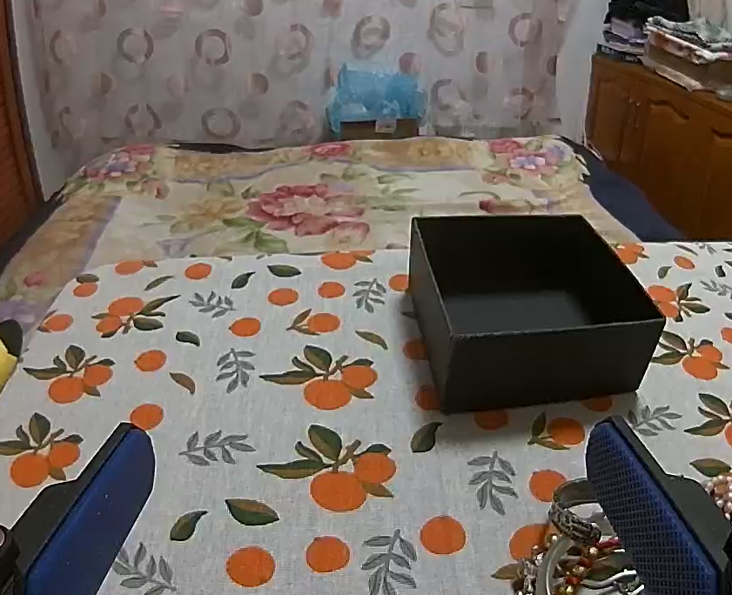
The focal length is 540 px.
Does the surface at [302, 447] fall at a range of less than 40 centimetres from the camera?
yes
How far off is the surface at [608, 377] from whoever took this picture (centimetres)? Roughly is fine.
Depth: 29 centimetres.
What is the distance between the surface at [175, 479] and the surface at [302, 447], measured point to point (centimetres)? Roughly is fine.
Just about 7 centimetres.
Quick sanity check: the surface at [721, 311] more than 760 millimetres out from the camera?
no
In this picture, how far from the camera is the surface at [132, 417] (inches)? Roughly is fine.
11 inches, roughly.
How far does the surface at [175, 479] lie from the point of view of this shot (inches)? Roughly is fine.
Somewhere near 10 inches.
